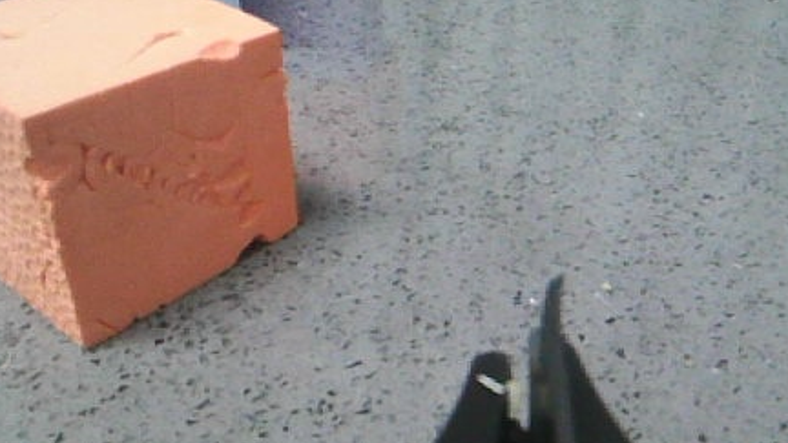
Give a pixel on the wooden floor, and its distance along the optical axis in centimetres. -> I can't tell, because I don't see any wooden floor.
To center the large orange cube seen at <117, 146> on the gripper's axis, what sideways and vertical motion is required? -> 8.7 cm to the left and 0.9 cm up.
